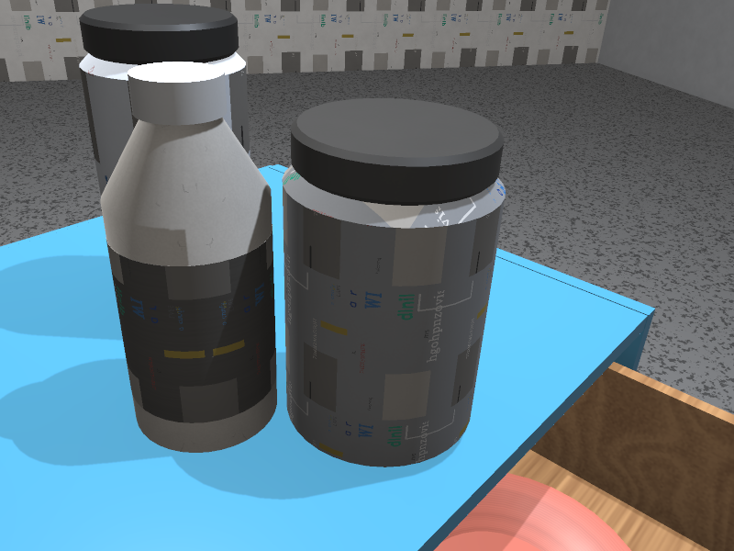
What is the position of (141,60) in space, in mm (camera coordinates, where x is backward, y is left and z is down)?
(-252, 86, -83)

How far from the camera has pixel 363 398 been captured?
22.7cm

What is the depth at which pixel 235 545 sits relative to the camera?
0.217m

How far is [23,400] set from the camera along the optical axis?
0.897ft

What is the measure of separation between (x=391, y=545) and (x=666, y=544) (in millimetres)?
222

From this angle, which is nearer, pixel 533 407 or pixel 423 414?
pixel 423 414

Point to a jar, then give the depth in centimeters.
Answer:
(387, 275), 20.2 centimeters

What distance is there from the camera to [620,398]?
366mm

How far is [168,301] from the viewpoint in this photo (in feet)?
0.718

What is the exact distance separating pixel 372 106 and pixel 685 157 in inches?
103.19

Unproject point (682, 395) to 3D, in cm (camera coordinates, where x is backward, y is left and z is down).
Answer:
(-34.6, -16.6, 6.3)

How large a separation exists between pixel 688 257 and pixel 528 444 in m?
1.700

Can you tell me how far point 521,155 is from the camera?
245.3cm

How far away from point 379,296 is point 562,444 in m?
0.250

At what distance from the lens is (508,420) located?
0.907 ft

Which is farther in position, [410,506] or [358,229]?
[410,506]

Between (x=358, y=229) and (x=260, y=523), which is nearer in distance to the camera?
(x=358, y=229)

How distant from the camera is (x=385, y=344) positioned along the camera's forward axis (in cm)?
21.5
